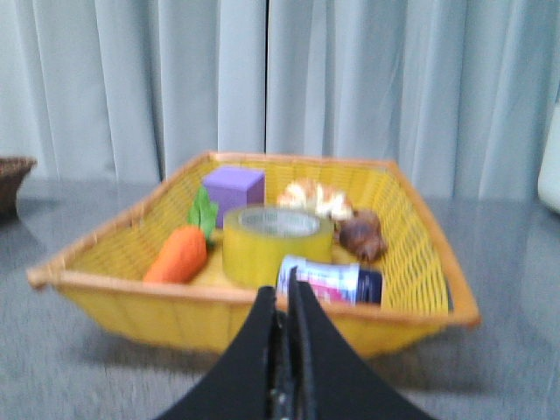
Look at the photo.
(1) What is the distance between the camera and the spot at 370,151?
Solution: approx. 76.2 cm
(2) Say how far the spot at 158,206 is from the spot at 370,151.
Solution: approx. 42.0 cm
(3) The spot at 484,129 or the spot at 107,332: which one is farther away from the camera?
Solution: the spot at 484,129
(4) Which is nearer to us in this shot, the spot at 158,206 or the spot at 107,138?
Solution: the spot at 158,206
